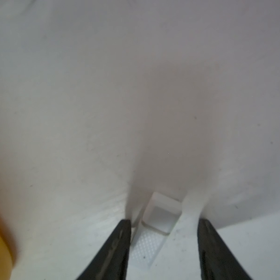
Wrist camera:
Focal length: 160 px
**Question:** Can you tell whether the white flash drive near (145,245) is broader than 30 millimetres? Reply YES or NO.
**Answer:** NO

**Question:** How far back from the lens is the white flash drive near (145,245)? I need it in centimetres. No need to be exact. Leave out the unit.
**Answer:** 9

